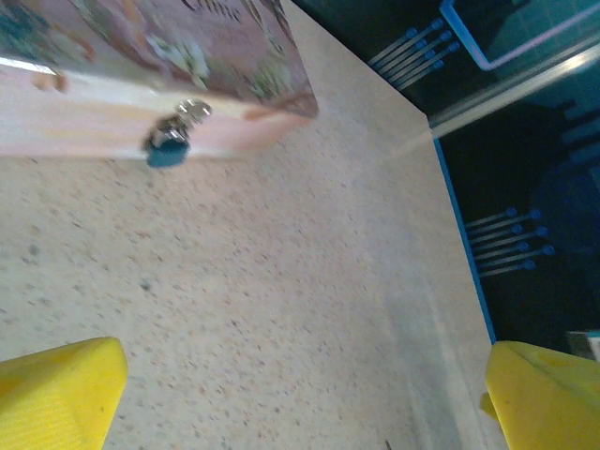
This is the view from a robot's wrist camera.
### Which side of the padlock at 169,142 would you tap to send it away from the middle of the picture, right or left?
Right

### Where should a robot be, left or right of the closed tin at 141,57, to pull it away from the side edge of the picture it's nearest?
Right

